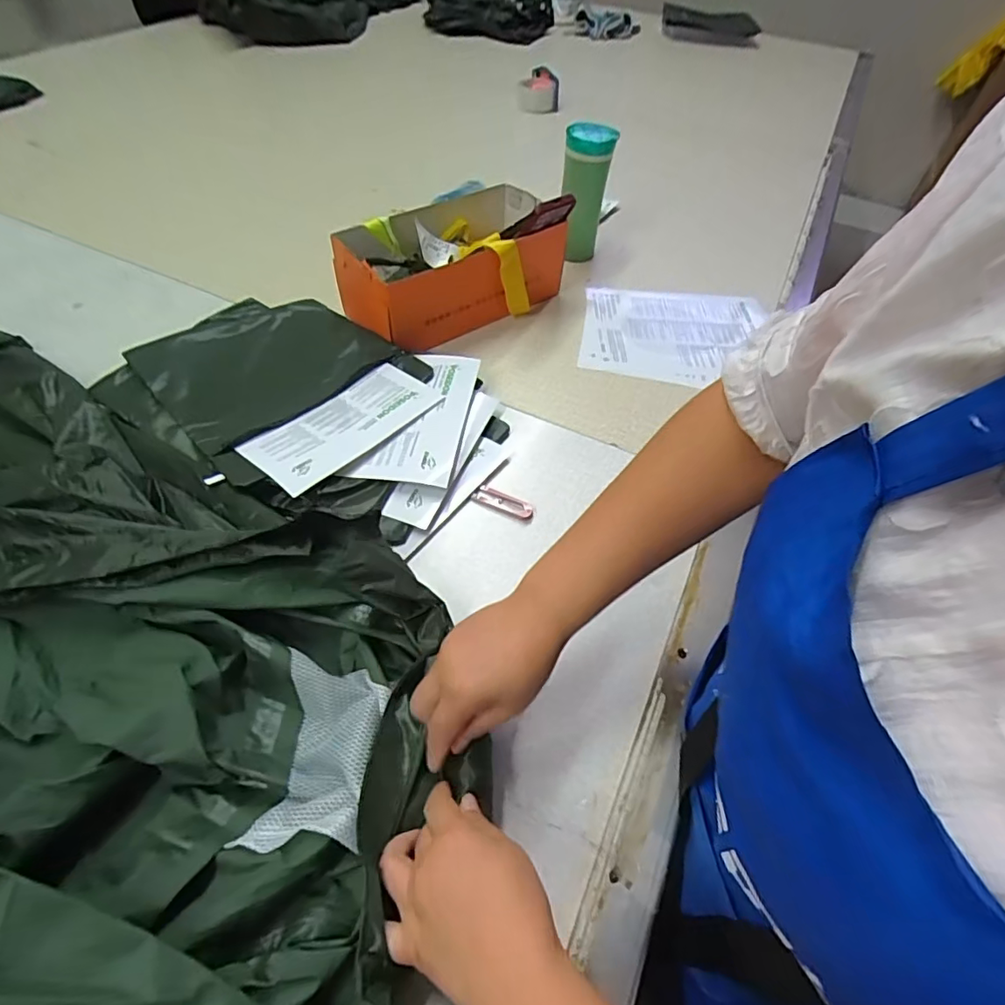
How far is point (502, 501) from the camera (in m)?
0.590
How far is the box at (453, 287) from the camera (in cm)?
77.6
